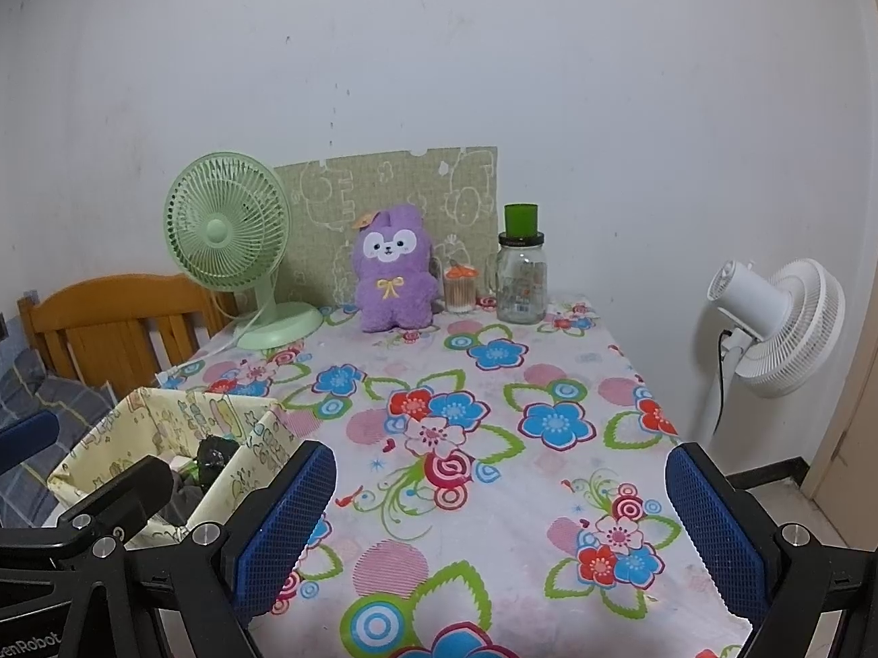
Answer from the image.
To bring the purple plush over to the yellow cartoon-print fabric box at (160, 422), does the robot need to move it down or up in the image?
Down
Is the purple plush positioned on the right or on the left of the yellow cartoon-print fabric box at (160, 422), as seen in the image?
Right
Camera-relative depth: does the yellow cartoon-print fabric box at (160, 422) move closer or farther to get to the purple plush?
Farther
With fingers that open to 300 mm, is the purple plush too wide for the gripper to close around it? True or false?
False
